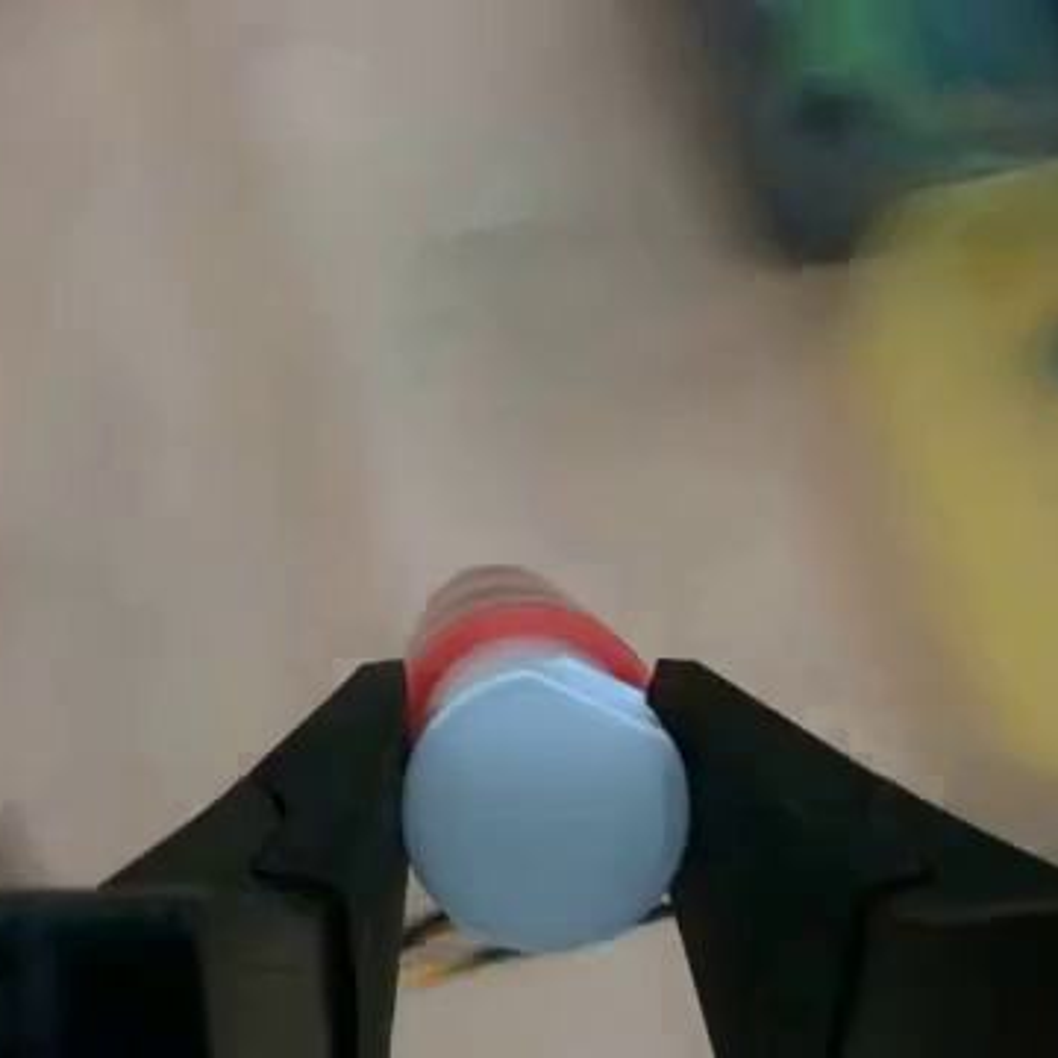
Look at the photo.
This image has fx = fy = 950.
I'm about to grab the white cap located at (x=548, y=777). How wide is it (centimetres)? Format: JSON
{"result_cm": 2.8}
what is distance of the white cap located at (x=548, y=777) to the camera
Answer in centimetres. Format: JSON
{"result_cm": 9.1}
